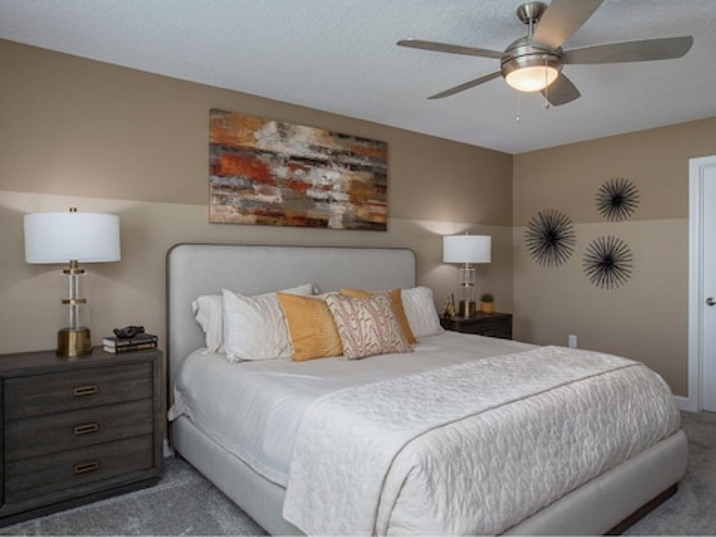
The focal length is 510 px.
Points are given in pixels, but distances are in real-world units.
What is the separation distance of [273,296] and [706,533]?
2540 mm

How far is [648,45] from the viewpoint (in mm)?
1972

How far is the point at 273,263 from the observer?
3.55m

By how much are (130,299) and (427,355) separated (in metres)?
1.81

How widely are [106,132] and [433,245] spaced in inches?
110

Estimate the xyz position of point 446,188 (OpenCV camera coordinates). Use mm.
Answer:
(846, -757, 4797)

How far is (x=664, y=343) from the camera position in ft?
13.9

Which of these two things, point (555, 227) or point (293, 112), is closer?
point (293, 112)

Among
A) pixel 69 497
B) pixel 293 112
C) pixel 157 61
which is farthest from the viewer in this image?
pixel 293 112

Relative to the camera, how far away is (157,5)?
234cm

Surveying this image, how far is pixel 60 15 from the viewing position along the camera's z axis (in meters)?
2.46

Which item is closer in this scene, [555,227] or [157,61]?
[157,61]

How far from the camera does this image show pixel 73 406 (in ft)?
8.35

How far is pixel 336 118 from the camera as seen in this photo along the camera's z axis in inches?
157

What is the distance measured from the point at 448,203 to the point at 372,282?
1.29m

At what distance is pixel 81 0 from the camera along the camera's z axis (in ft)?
7.60

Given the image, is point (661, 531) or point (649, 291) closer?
point (661, 531)

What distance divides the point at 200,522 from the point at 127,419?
68cm

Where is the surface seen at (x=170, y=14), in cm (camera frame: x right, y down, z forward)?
(-87, -118, 242)

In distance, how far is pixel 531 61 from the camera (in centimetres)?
216

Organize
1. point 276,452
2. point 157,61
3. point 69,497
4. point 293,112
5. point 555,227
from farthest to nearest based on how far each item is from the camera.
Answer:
point 555,227
point 293,112
point 157,61
point 69,497
point 276,452

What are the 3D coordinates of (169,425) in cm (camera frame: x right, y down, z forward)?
(-116, 97, 321)

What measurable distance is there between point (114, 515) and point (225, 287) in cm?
140
